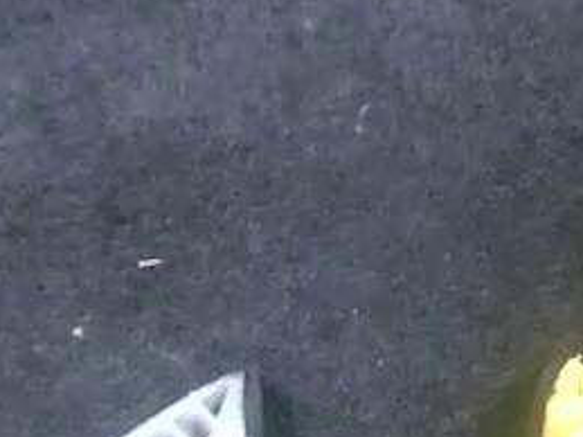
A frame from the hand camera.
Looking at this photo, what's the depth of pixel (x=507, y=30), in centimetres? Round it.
15

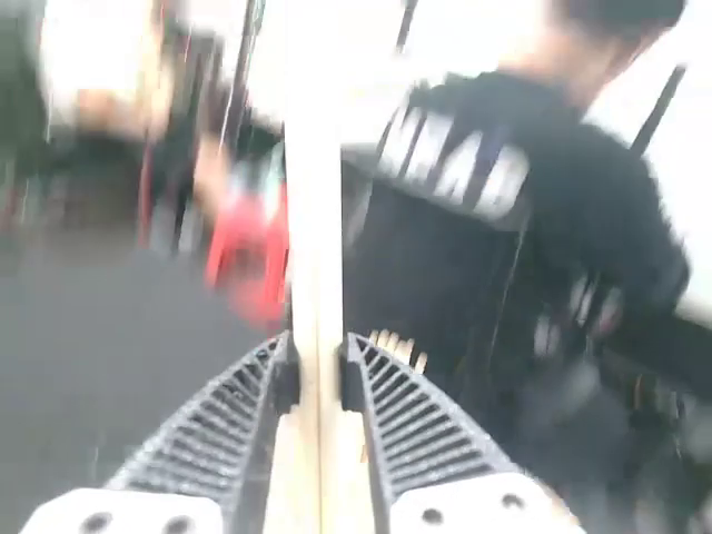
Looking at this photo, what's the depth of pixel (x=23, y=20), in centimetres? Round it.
152

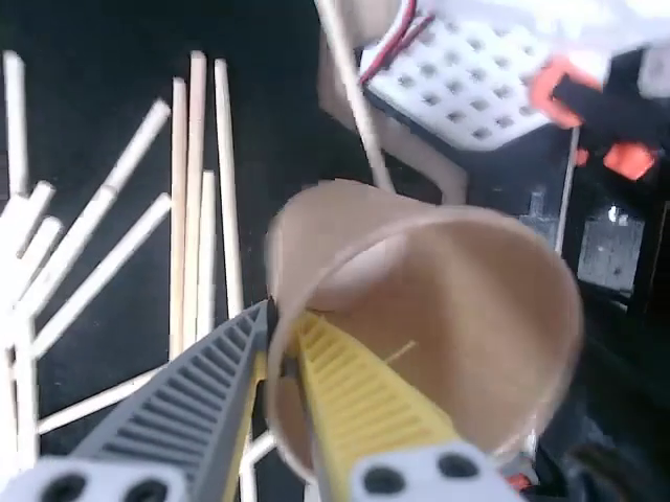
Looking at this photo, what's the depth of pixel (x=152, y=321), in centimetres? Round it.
24

